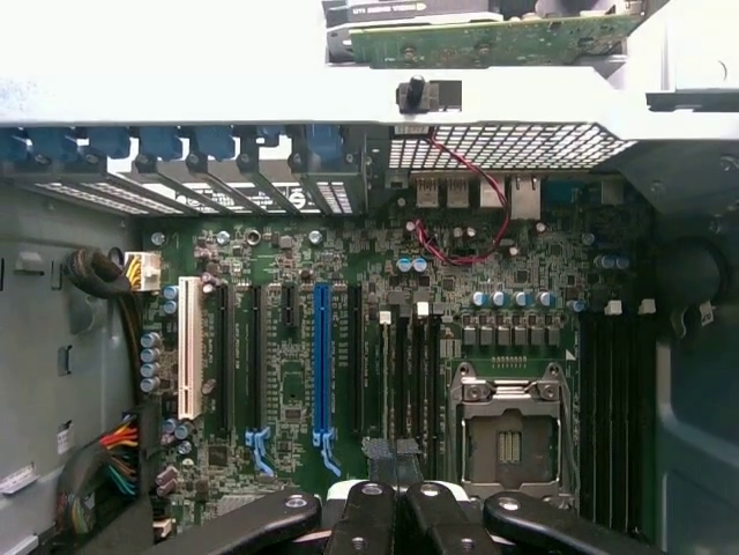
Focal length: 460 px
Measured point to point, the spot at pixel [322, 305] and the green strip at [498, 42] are 17.8cm apart.
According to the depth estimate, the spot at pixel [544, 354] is 28.6cm from the camera.
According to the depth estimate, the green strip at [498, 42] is 24.2cm from the camera.
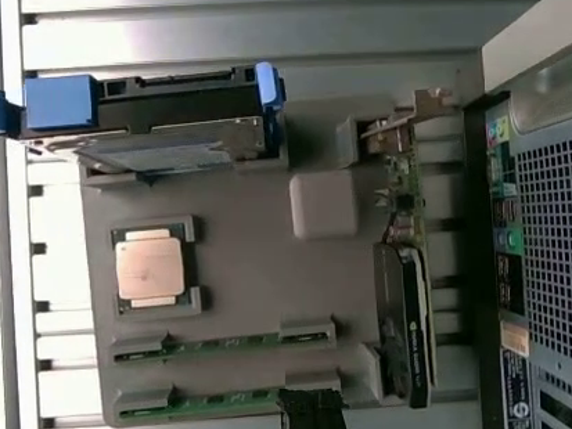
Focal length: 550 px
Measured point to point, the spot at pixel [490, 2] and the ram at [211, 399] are 33.6cm apart.
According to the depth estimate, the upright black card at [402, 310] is 30.1cm from the camera.
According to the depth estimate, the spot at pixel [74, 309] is 37.7cm from the camera.
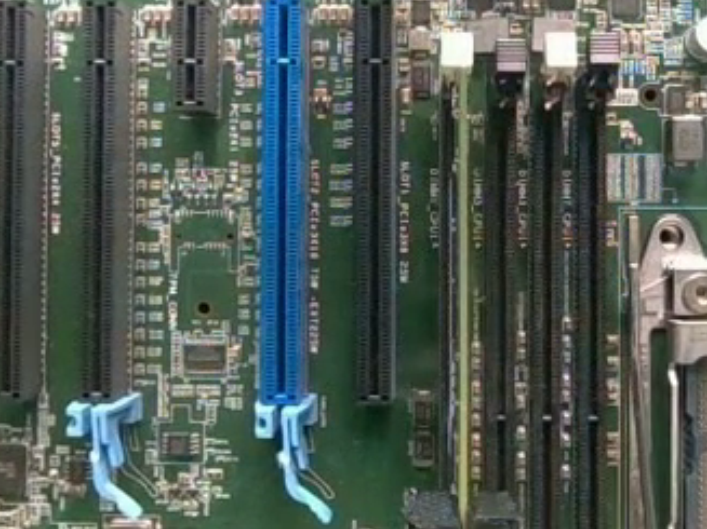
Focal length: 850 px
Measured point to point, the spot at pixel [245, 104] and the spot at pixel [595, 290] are 9.2cm apart.
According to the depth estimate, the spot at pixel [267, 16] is 18.9cm from the camera.
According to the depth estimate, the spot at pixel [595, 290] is 19.2cm from the camera.
